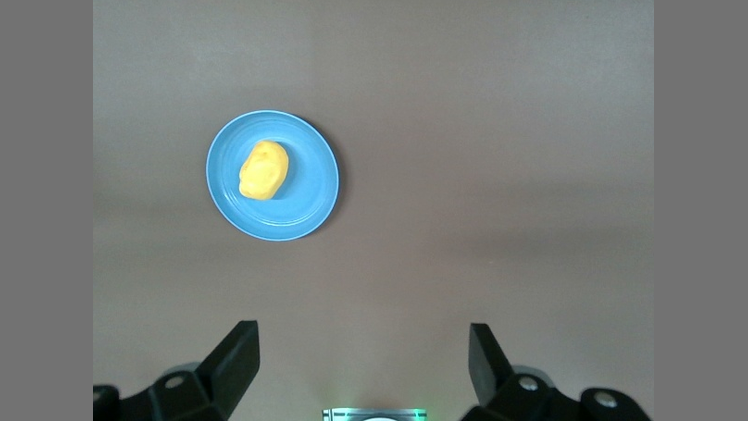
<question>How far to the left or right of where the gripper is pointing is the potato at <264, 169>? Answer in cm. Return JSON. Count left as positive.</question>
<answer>{"left_cm": 16.3}</answer>
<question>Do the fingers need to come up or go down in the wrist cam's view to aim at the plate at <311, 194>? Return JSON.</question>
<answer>{"answer": "up"}</answer>
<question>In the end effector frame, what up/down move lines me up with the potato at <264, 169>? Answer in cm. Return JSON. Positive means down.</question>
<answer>{"down_cm": -6.3}</answer>
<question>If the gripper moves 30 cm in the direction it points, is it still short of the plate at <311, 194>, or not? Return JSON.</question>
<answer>{"answer": true}</answer>
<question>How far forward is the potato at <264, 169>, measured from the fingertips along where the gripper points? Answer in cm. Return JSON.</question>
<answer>{"answer_cm": 34.5}</answer>
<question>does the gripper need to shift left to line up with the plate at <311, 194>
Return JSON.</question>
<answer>{"answer": true}</answer>
